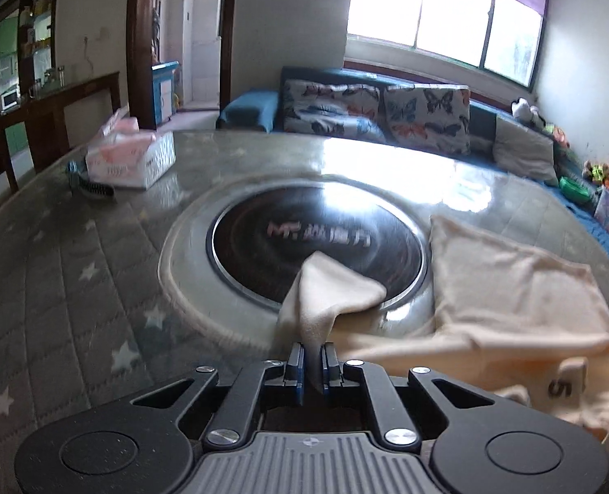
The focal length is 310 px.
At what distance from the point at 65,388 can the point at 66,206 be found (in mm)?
315

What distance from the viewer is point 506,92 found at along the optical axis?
7.339 feet

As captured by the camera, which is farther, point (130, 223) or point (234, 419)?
point (130, 223)

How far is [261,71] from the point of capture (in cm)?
185.9

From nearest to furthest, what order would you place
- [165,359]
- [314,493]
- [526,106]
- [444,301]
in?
[314,493] → [165,359] → [444,301] → [526,106]

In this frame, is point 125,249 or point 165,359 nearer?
point 165,359

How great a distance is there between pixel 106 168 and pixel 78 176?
7.1cm

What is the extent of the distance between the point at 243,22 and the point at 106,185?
1.937 meters

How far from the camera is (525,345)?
6.47 inches

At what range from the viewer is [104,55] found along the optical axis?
1659 millimetres

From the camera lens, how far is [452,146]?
1.793m

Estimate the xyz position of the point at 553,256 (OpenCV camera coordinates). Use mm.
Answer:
(353, 3, 329)

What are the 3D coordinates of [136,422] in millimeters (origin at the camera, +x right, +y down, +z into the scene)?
(-42, 42, 58)

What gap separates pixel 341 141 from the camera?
0.599 m

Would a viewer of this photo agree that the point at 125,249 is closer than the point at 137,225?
Yes

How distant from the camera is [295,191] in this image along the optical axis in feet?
1.347

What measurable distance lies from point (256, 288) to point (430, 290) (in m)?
0.164

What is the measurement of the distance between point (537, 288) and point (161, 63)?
4151mm

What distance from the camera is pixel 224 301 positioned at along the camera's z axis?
247mm

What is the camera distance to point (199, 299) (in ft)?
0.805

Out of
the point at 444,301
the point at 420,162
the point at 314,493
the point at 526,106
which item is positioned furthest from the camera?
the point at 526,106

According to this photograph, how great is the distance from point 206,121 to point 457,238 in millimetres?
3199

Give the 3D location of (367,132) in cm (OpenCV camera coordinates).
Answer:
(35.3, -66.2, 164.3)
